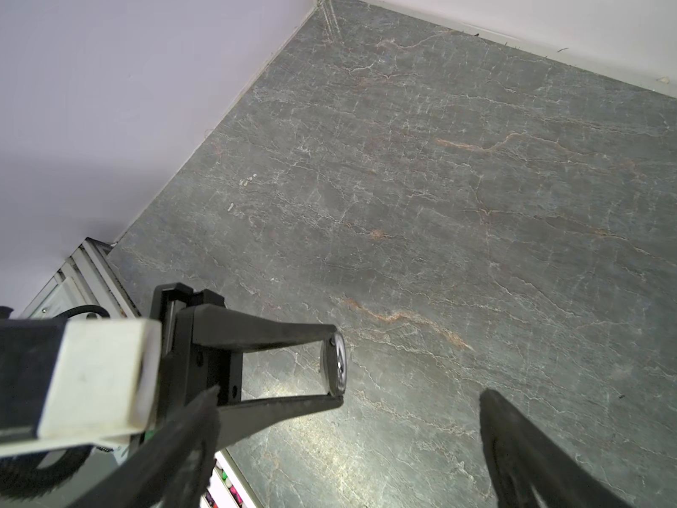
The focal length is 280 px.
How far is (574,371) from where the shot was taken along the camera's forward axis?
0.30 m

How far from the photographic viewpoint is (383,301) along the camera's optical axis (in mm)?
386

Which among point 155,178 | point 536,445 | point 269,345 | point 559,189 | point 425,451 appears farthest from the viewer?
point 155,178

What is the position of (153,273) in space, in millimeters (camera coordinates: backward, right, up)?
(-523, -329, -31)

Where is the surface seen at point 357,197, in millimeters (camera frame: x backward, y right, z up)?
(-444, 32, 84)

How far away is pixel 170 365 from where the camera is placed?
0.16 m

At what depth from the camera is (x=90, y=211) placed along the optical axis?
0.57 m

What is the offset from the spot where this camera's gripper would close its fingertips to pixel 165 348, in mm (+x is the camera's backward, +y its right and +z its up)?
(-69, -99, -2)

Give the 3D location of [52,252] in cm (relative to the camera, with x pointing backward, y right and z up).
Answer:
(-56.9, -55.0, 0.4)

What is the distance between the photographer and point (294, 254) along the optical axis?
44.9 cm

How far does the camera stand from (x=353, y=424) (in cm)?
35.6

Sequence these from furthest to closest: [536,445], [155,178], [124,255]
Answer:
[155,178] → [124,255] → [536,445]

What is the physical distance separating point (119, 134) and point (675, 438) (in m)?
0.86

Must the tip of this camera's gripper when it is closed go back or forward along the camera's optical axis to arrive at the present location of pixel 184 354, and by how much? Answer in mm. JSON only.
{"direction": "forward", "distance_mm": 62}

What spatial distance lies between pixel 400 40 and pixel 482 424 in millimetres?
599

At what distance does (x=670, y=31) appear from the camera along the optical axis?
12.99 inches

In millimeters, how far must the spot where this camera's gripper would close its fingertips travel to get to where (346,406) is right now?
298

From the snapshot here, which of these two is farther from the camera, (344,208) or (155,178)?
(155,178)

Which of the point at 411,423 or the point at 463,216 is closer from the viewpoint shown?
the point at 411,423

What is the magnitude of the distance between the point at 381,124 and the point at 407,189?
126 millimetres

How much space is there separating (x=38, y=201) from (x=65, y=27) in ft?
0.88

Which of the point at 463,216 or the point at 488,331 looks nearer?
the point at 488,331

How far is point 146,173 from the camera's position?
60.2 cm

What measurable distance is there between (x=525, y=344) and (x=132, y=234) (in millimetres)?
674

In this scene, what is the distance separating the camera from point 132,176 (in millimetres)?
588

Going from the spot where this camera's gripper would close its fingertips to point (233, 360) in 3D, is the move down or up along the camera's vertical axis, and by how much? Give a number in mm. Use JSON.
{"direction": "down", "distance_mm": 21}

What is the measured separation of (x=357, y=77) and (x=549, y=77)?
1.003 feet
